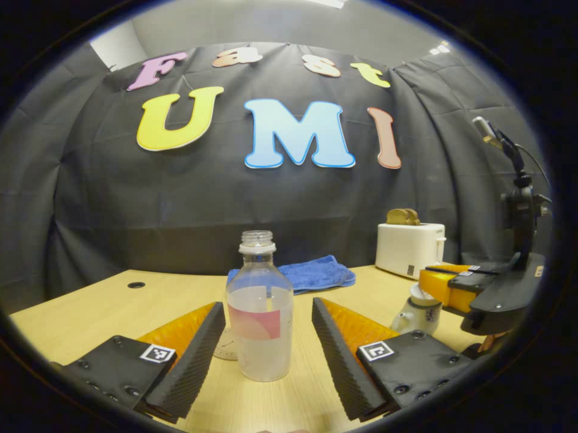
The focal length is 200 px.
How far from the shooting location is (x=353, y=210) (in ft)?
2.185

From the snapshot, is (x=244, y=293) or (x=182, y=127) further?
(x=182, y=127)

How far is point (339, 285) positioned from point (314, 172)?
0.418 m

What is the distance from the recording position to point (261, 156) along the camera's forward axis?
606 mm

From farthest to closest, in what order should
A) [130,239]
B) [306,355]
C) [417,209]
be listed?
[417,209] > [130,239] > [306,355]

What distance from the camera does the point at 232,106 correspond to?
59.6 cm

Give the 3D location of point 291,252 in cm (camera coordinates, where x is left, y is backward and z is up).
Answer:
(-0.9, -63.3, -13.8)

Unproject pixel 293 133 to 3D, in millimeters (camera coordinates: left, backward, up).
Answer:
(-24, -622, 331)

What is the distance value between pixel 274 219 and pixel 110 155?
0.737 meters

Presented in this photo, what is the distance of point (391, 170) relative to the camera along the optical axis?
2.336 feet

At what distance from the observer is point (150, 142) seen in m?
0.530

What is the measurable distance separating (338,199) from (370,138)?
0.354m

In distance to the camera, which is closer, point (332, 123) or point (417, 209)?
point (332, 123)

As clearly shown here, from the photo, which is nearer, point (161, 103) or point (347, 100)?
point (161, 103)

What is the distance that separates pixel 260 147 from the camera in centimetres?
60.6

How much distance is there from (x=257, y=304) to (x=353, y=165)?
25.98 inches

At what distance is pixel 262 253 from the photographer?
0.545ft

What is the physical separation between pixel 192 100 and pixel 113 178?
47.8 cm

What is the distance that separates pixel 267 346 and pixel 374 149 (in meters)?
0.805

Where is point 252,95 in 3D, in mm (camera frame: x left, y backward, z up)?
(124, -613, 547)

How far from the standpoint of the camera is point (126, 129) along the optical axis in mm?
499

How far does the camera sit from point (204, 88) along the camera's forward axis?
574mm

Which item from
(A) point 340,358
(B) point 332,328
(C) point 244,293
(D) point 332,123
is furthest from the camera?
(D) point 332,123
